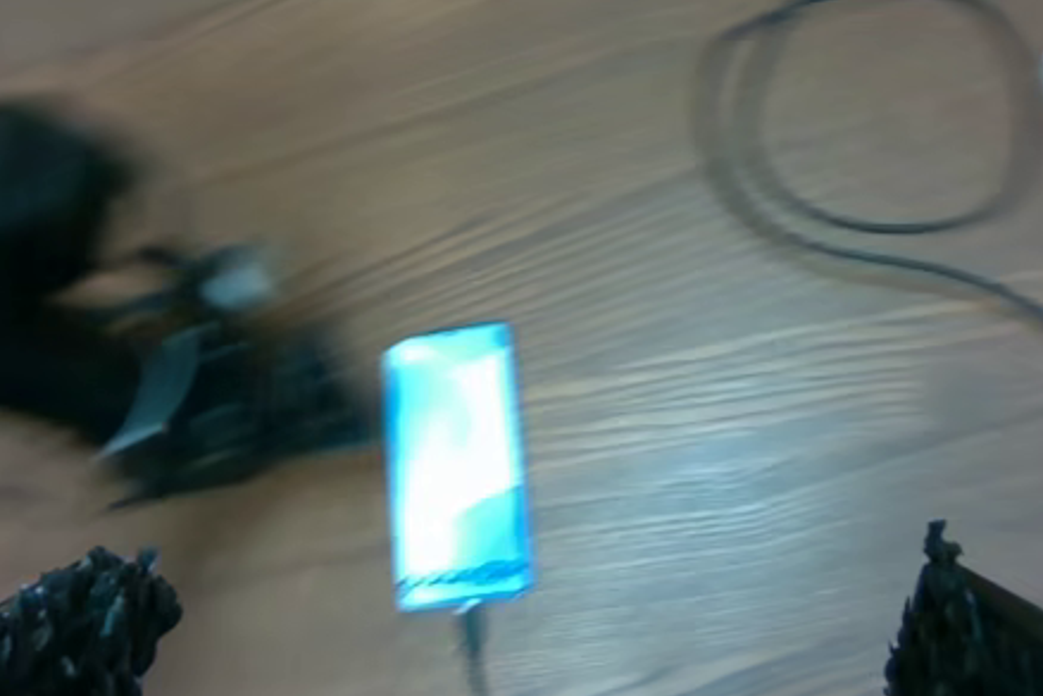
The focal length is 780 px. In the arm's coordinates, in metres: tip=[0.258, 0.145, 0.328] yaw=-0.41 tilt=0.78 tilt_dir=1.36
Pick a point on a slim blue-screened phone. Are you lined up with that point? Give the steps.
Slim blue-screened phone: at (460, 542)
Where the gripper would land if it went straight down: (663, 587)
Gap right in the picture: about -0.113 m
Gap up in the picture: about 0.024 m
Picture right, in the arm's axes = (cos(yaw), sin(yaw)) = (cos(-0.41), sin(-0.41)) = (0.917, -0.399)
Picture up, in the arm's axes = (-sin(yaw), cos(yaw)) = (0.399, 0.917)
Move = gap right * picture right + gap up * picture up = -0.113 * (0.917, -0.399) + 0.024 * (0.399, 0.917) = (-0.094, 0.067) m
Goal = tip + move = (0.258, 0.145) + (-0.094, 0.067) = (0.164, 0.212) m
Distance to move = sqrt((-0.094)^2 + 0.067^2) = 0.115 m
Lined up (within 0.02 m)? 0.115 >= 0.02, so no
